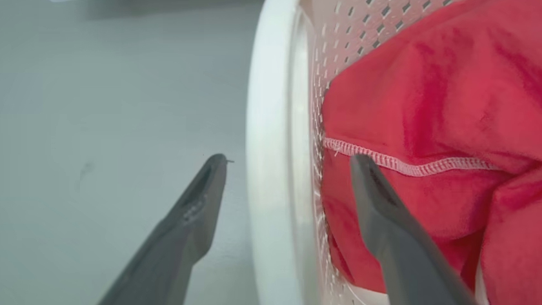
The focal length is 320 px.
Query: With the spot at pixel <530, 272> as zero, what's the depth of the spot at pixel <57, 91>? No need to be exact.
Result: 15 centimetres.
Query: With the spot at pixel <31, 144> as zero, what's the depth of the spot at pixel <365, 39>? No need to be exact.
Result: -10 centimetres.
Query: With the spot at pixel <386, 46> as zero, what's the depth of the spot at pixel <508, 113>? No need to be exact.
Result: -3 centimetres.
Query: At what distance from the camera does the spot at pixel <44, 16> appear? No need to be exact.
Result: 29 centimetres.
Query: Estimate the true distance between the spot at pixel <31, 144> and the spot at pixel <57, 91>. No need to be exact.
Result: 5 centimetres.
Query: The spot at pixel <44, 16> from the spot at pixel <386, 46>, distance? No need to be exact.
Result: 31 centimetres.
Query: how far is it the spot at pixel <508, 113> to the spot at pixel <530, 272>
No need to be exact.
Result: 7 centimetres.
